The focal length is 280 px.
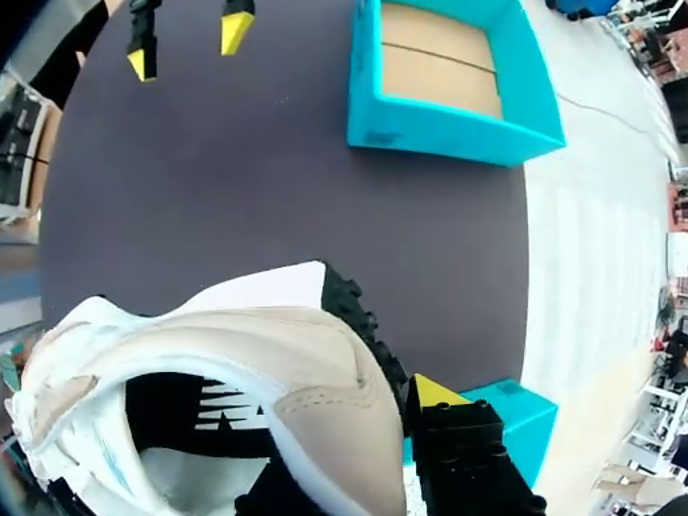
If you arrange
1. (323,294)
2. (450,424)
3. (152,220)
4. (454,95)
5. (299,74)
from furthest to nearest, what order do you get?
(454,95), (299,74), (152,220), (323,294), (450,424)

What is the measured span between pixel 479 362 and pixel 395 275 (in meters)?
0.223

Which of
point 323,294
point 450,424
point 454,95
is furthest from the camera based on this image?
point 454,95

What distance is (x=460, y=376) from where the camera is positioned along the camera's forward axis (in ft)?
1.372

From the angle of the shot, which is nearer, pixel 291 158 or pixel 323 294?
pixel 323 294

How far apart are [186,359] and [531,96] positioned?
1.758 feet

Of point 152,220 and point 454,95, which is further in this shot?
point 454,95

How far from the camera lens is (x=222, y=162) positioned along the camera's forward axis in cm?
36.3

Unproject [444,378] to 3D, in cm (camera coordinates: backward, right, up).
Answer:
(-41.3, 16.2, -19.9)

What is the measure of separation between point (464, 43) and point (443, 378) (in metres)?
0.648

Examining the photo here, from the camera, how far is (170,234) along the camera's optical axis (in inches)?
13.86

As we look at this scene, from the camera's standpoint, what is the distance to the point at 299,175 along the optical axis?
1.245 feet

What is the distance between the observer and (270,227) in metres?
0.374

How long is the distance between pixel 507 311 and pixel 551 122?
337mm

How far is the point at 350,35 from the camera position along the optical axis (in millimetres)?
387

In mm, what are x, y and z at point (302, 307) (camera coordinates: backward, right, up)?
(-108, -17, -19)

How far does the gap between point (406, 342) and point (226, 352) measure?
14.53 inches

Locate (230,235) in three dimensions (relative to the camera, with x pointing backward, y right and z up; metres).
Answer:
(-0.366, -0.158, 0.032)

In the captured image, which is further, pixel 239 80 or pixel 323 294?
pixel 239 80

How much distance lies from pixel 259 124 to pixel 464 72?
37.8 cm

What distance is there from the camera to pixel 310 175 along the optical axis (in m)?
0.382

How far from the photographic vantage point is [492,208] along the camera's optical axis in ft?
1.393

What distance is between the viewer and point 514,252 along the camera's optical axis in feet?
1.419
